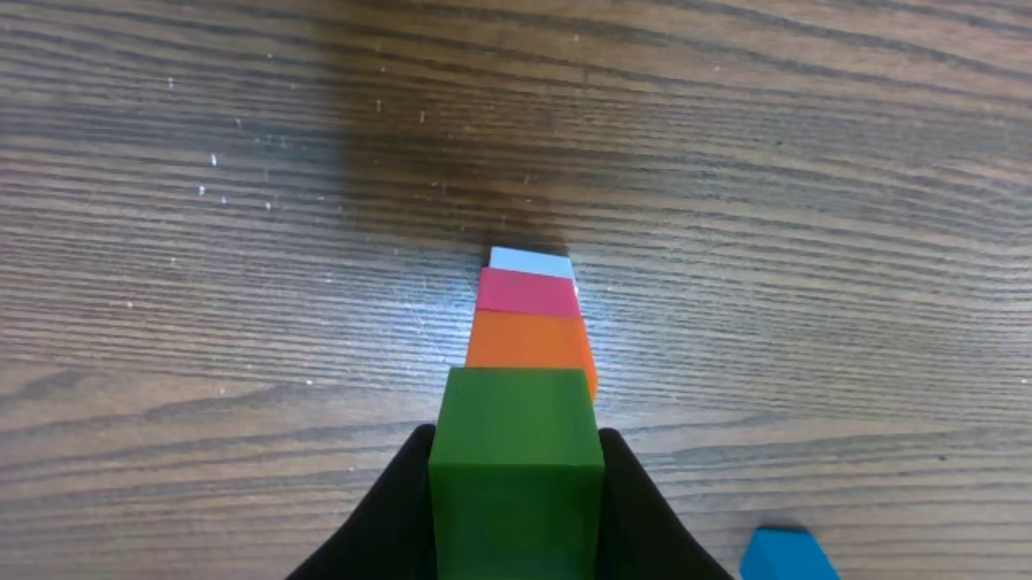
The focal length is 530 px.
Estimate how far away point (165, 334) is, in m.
0.182
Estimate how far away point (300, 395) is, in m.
0.192
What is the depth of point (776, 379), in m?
0.191
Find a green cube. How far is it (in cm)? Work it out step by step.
Location: (518, 468)
Edge pixels: (429, 473), (603, 473)
Size in the image = 603 - 429 = 174 px
Real size: about 2.6 cm
Depth = focal length * real size / size in the image = 530 * 2.6 / 174 = 7.9 cm
